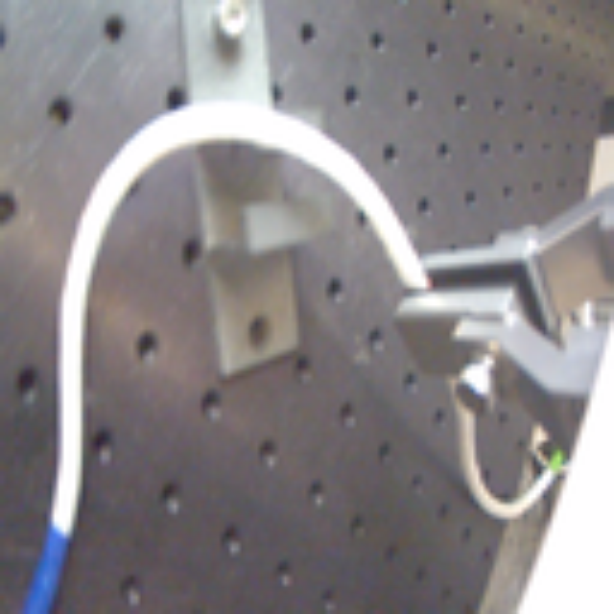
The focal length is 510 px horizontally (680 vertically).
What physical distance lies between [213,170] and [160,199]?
0.017 meters

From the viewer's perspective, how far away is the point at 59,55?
121mm

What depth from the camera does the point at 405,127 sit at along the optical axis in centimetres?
20.3

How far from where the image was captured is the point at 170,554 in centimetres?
14.5

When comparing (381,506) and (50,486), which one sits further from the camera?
(381,506)

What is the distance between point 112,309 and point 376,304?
0.331 feet

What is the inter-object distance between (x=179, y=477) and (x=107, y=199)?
68 millimetres

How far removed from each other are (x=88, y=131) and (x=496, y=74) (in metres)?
0.208

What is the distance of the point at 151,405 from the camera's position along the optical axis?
14.1 cm

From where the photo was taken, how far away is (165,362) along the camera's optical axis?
14.4 cm

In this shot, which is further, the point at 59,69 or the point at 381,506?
the point at 381,506

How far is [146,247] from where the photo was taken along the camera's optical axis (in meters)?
0.140

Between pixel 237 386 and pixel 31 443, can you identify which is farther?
pixel 237 386

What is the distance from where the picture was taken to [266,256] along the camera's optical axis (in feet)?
0.529

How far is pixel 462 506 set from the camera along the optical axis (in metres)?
0.234

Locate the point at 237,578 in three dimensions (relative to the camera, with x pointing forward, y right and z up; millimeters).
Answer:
(159, -25, -67)

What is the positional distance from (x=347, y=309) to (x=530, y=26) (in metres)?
0.199

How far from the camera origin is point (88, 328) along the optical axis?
130 millimetres

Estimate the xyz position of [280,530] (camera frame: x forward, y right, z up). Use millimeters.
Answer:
(169, -11, -57)

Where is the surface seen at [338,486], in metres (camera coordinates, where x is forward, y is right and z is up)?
(0.185, 0.010, -0.050)

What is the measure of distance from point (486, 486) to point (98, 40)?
0.760ft

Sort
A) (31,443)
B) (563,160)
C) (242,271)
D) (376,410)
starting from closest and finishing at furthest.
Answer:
(31,443)
(242,271)
(376,410)
(563,160)

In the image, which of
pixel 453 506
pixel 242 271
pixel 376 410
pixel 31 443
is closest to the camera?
pixel 31 443
